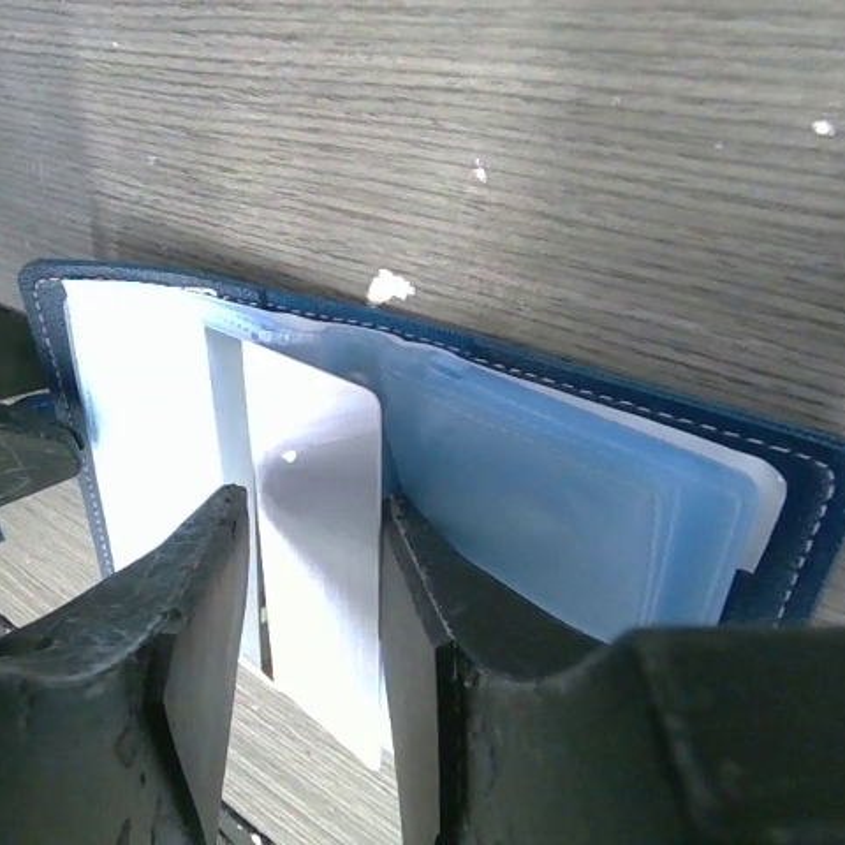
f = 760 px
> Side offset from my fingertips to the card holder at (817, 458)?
6.8 centimeters right.
